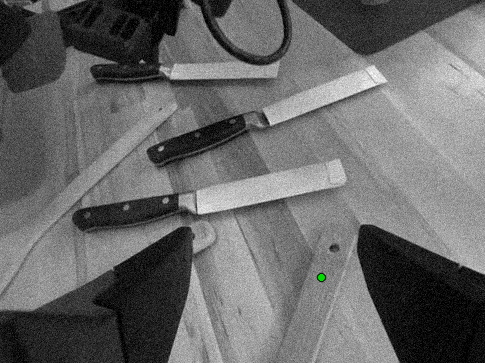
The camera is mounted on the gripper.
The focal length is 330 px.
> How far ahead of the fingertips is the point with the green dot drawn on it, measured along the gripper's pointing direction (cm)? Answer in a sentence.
I'd say 9.4 cm.
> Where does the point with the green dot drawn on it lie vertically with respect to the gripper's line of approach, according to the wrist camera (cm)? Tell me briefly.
Target offset 8.8 cm down.
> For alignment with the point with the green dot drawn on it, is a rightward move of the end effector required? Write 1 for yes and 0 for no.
1
